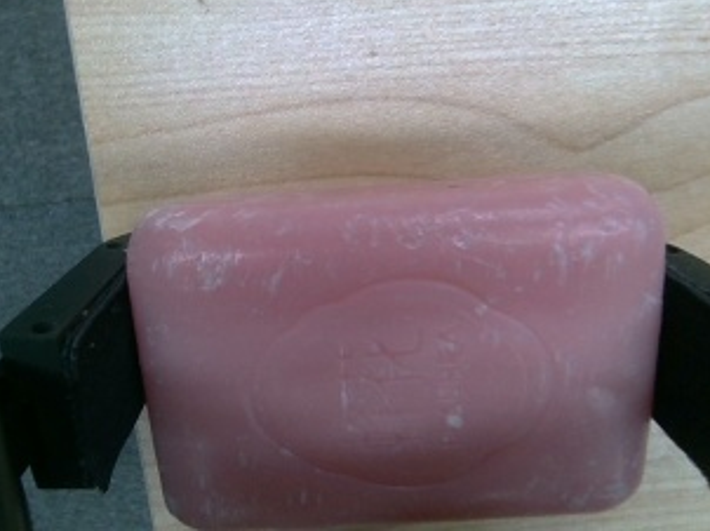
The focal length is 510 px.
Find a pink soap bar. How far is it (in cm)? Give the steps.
Location: (396, 332)
Endpoints: (142, 368), (653, 338)
Size in the image = √((653 − 142)² + (368 − 338)²) = 512 px
Physical size ≈ 7.4 cm
Distance from the camera = focal length × physical size ÷ size in the image = 510 × 7.4 ÷ 512 = 7.4 cm
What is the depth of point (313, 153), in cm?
9.6
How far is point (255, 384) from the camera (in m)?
0.071
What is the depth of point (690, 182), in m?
0.094
